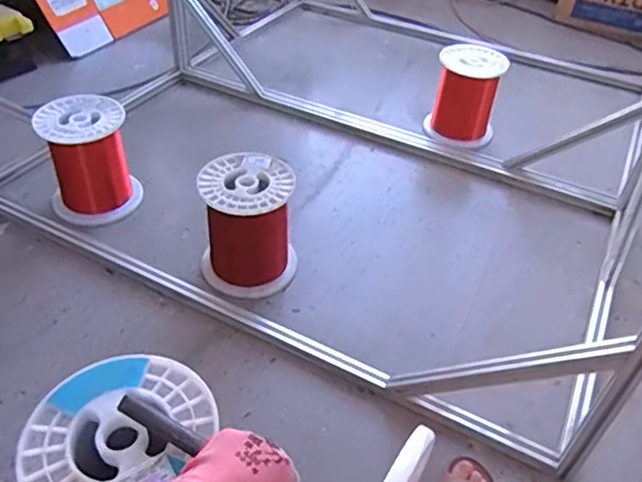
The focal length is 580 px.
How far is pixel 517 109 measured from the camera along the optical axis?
2042 mm

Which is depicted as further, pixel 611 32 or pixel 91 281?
pixel 611 32

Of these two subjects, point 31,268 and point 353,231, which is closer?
point 31,268

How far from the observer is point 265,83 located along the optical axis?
6.196 ft

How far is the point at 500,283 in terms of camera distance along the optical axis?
130.9 cm

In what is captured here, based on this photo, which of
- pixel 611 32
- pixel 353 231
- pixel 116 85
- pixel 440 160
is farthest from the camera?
pixel 611 32

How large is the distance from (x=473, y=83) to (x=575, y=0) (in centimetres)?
112.6

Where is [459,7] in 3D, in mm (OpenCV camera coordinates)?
(596, -1004, 2508)

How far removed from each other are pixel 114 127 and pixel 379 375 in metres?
0.782

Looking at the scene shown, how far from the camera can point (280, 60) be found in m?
2.045

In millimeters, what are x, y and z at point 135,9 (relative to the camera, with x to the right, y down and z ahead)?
(-684, -849, 2144)

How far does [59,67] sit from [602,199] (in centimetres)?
172.5

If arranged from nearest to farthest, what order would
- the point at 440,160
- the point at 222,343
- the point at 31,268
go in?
the point at 222,343, the point at 31,268, the point at 440,160

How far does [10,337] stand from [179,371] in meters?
0.711

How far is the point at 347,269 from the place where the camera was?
1.325 metres

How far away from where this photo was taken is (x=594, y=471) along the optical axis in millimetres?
999

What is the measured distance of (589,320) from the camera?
121.3cm

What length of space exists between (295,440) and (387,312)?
1.151 feet

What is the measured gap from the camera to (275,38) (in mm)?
2177

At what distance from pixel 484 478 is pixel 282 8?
1988 millimetres

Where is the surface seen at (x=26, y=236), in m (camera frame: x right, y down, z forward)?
(-0.675, -0.011, 1.335)

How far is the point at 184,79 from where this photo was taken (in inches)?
73.58

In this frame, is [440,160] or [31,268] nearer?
[31,268]
